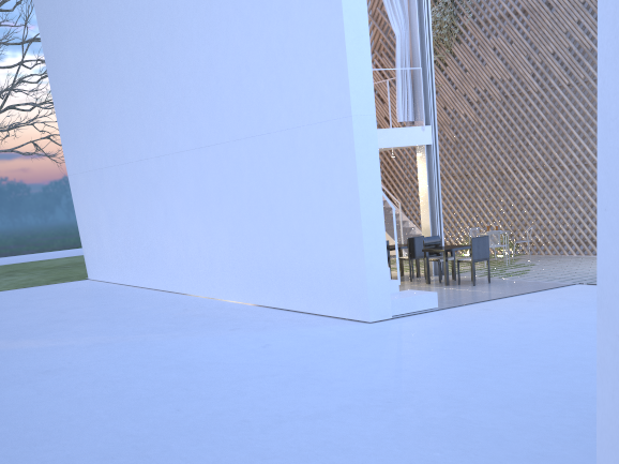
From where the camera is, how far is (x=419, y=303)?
22.4ft

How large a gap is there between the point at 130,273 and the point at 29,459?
7.79 m

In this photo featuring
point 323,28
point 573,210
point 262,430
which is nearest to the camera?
point 262,430

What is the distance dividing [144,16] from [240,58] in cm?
213

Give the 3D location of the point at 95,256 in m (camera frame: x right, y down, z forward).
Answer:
(-2.89, 0.38, 12.71)

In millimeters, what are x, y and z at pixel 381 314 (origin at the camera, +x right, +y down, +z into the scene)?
(526, 586, 6598)

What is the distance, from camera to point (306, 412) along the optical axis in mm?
4080

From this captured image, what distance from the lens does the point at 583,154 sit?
31.9ft

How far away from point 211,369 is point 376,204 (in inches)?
73.6

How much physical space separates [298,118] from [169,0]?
247 cm

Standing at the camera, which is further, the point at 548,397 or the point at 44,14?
the point at 44,14

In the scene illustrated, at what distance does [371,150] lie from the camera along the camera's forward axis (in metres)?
6.56

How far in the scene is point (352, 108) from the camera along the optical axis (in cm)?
649

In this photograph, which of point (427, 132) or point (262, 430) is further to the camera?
point (427, 132)

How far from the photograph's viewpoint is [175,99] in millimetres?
9274

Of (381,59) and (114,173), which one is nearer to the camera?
(114,173)

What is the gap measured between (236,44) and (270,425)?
4.63 meters

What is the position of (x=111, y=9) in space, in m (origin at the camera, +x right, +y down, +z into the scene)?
(-2.01, -2.14, 10.45)

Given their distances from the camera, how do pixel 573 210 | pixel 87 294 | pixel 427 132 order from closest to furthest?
pixel 427 132, pixel 573 210, pixel 87 294

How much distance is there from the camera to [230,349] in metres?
6.03

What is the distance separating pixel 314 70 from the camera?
6.87m

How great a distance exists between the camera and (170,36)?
9135 millimetres

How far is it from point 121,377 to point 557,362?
259cm
